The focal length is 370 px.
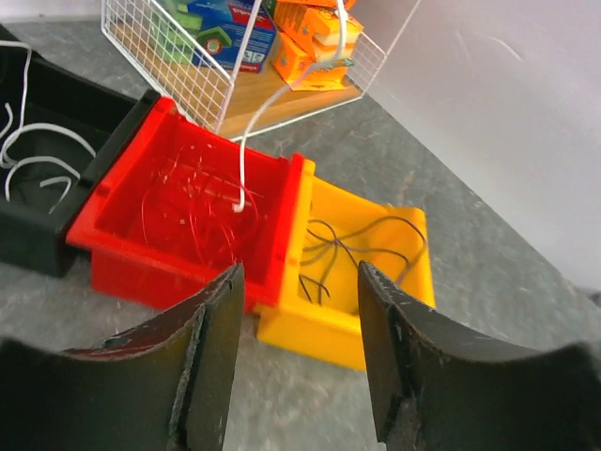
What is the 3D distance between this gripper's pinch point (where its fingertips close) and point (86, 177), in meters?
0.146

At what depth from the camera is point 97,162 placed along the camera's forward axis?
21.9cm

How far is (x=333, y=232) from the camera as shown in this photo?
347mm

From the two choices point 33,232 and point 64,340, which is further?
point 64,340

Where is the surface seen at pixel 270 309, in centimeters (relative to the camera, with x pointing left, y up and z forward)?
(2.5, -5.8, 25.7)

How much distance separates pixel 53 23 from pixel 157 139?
0.250m

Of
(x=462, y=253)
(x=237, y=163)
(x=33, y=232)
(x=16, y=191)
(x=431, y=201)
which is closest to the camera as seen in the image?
(x=33, y=232)

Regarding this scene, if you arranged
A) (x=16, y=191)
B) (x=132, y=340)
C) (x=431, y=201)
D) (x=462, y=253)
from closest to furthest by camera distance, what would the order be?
1. (x=132, y=340)
2. (x=16, y=191)
3. (x=462, y=253)
4. (x=431, y=201)

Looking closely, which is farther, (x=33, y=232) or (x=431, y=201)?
(x=431, y=201)

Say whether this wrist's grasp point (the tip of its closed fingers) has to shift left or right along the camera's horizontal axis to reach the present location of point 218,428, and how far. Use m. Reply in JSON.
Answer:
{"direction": "left", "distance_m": 0.022}

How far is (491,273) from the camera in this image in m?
0.465

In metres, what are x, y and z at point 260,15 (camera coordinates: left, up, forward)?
(0.054, 0.248, 0.430)

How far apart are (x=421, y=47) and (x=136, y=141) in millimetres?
481

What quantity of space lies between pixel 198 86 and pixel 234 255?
0.696 ft

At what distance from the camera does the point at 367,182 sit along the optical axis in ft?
1.519

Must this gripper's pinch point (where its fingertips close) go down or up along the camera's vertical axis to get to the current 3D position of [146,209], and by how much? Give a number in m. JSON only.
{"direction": "up", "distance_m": 0.033}

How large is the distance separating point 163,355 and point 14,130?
0.322 metres

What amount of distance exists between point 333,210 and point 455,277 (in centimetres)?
17.8

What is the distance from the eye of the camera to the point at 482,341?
0.238ft

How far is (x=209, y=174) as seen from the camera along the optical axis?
34.7 cm

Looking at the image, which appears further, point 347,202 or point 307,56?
point 307,56

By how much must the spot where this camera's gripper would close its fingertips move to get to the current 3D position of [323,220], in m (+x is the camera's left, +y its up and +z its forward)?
(-0.020, 0.026, 0.220)

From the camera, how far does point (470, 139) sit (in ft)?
1.877

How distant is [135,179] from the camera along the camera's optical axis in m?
0.249

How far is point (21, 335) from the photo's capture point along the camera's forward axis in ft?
0.721

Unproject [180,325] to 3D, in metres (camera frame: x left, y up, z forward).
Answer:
(0.029, -0.023, 0.085)

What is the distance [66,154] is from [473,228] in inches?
18.97
